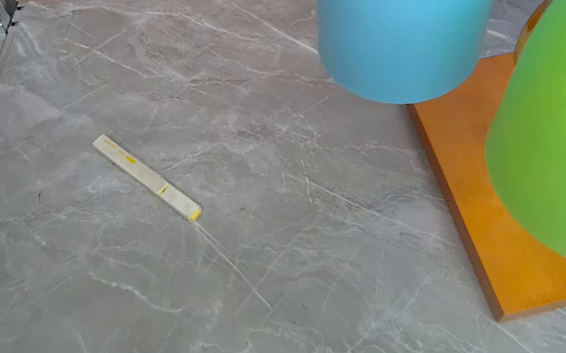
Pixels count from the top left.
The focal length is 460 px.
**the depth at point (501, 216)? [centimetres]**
33.9 centimetres.

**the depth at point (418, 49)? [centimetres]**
18.1 centimetres.

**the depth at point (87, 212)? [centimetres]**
41.2 centimetres.

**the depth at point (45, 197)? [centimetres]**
42.6 centimetres.

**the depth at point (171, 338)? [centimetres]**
34.9 centimetres.

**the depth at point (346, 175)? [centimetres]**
39.9 centimetres.

